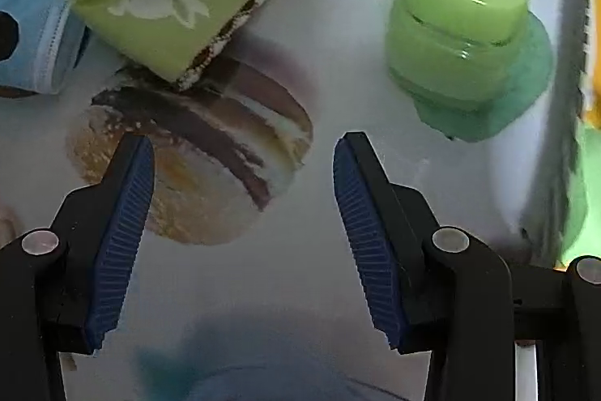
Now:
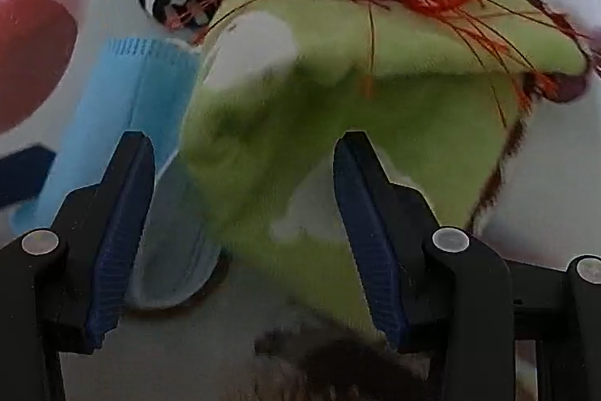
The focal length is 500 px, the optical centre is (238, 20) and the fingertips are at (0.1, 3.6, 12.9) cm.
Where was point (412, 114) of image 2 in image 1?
out of view
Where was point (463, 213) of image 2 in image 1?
[229, 14]
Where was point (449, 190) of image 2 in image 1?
[218, 2]
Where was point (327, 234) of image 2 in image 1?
[141, 14]
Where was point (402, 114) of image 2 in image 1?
out of view
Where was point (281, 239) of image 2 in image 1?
[114, 13]
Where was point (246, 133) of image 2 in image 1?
out of view
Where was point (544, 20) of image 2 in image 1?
out of view
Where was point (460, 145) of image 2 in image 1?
out of view
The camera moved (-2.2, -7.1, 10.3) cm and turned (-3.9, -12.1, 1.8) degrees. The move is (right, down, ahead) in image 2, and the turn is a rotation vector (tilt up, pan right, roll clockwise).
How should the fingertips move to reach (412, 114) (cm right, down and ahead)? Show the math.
Same point in image 1: out of view, so can't triangulate
Depth: about 13.1 cm
Right of the camera: about 4.8 cm
Down from the camera: about 2.6 cm
From the fingertips = (right, down, depth) - fingertips = (4.8, 2.6, 13.1) - (0.1, 3.6, 12.9) = (4.7, -1.0, 0.2) cm
If I closed now, would that point be between the fingertips? maybe
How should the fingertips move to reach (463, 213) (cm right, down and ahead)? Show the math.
Same point in image 1: (229, 14)
Lens distortion: too large to triangulate
Depth: about 12.1 cm
Right of the camera: about 6.2 cm
Down from the camera: about 5.3 cm
From the fingertips = (right, down, depth) - fingertips = (6.2, 5.3, 12.1) - (0.1, 3.6, 12.9) = (6.1, 1.7, -0.8) cm
If I closed now, would that point be between the fingertips? no
